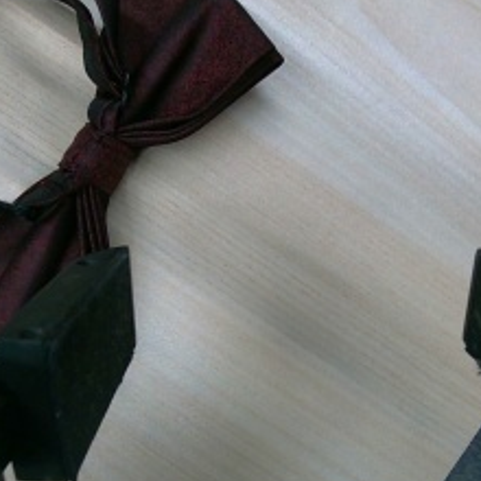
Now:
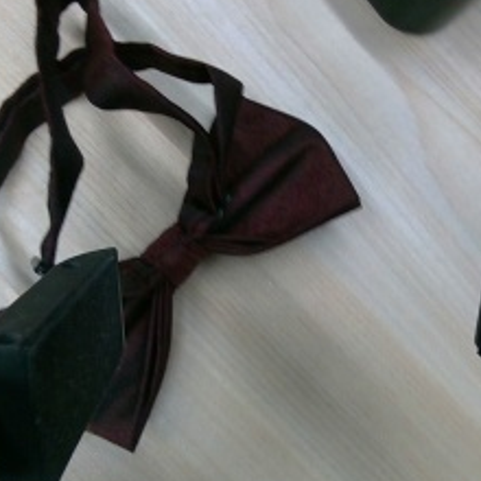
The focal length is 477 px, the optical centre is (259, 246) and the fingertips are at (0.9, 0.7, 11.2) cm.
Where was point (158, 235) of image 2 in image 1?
[72, 139]
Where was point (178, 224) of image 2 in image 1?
[89, 122]
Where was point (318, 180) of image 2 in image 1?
[228, 39]
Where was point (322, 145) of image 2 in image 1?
[225, 0]
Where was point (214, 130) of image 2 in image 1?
[96, 4]
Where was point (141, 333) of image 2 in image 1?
[76, 249]
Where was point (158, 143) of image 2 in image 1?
[60, 47]
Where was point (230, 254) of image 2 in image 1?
[153, 144]
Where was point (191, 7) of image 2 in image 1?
out of view
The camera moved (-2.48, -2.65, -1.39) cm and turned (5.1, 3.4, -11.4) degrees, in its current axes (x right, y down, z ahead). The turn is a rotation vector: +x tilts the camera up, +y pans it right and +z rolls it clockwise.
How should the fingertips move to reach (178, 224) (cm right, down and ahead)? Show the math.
Match in image 1: (89, 122)
Lens distortion: small
Without the rotation = (89, 122) rotated by (-5.1, -3.4, 11.4) degrees = (85, 130)
Disparity in y = 130 − 224 = -94 px
Pixels from centre = 130 − 246 = -116 px
Depth = (focal length × move down − pixels from centre × move ahead) / disparity = (477 × (-2.65) − (-116) × (-1.39)) / (-94) = (-1264.05 − 161.24) / (-94) = -1425.29 / (-94) = 15.2 cm
Right of the camera = (x − centre x) × depth / focal length = (178 − 259) × 15.2 / 477 = -2.6 cm
Down from the camera = (y − centre y) × depth / focal length = (224 − 246) × 15.2 / 477 = -0.7 cm
Offset = (right, down, depth) − fingertips = (-2.6, -0.7, 15.2) − (0.9, 0.7, 11.2) = (-3.5, -1.4, 4.0) cm
Between the fingers? no
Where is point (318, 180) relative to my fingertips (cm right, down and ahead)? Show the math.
Match in image 1: (228, 39)
Lens distortion: small
Without the rotation = (228, 39) rotated by (-5.1, -3.4, 11.4) degrees = (237, 82)
Disparity in y = 82 − 180 = -98 px
Pixels from centre = 82 − 246 = -164 px
Depth = (focal length × move down − pixels from centre × move ahead) / disparity = (477 × (-2.65) − (-164) × (-1.39)) / (-98) = (-1264.05 − 227.96) / (-98) = -1492.01 / (-98) = 15.2 cm
Right of the camera = (x − centre x) × depth / focal length = (318 − 259) × 15.2 / 477 = 1.9 cm
Down from the camera = (y − centre y) × depth / focal length = (180 − 246) × 15.2 / 477 = -2.1 cm
Offset = (right, down, depth) − fingertips = (1.9, -2.1, 15.2) − (0.9, 0.7, 11.2) = (1.0, -2.8, 4.0) cm
Between the fingers? no
